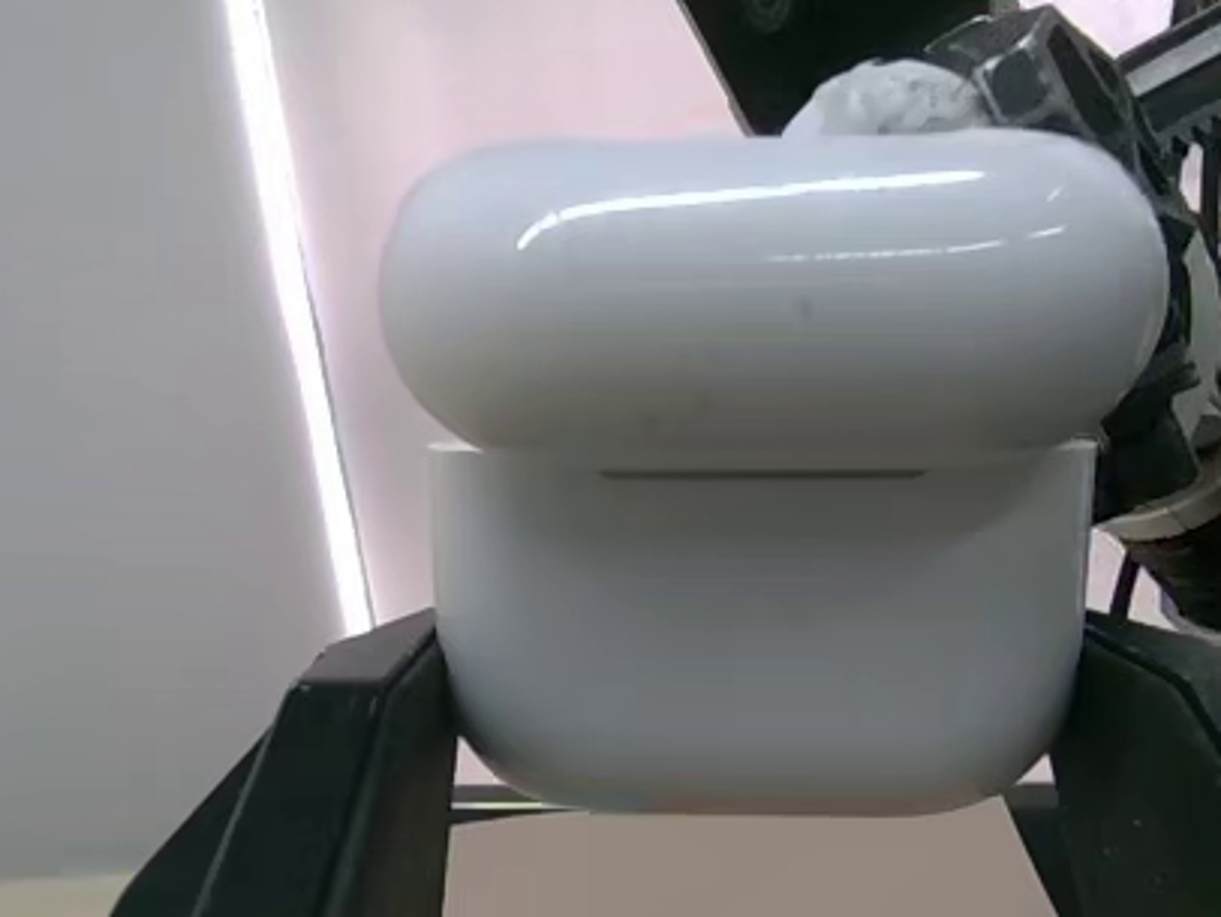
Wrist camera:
From the image, the width of the white case is estimated at 4.8 cm.
